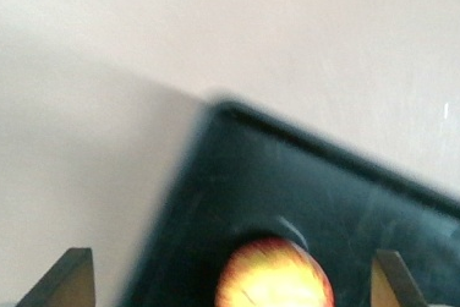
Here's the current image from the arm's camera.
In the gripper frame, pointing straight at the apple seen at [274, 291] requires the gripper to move down.
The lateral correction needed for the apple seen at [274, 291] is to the right.
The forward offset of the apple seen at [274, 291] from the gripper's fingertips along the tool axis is 0.093 m.
